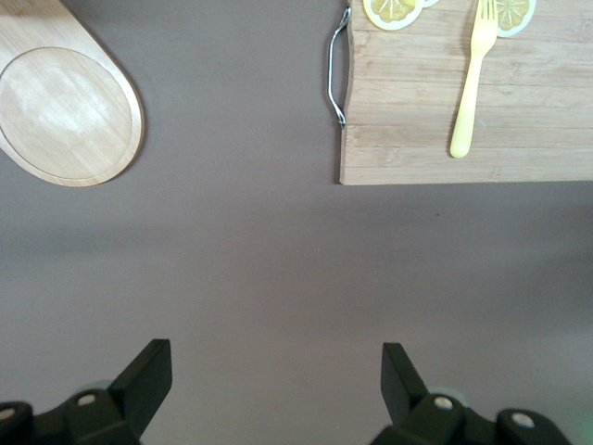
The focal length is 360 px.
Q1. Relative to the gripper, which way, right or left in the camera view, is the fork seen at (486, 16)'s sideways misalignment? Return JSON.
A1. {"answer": "right"}

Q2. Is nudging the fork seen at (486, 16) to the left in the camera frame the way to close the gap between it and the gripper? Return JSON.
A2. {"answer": "yes"}

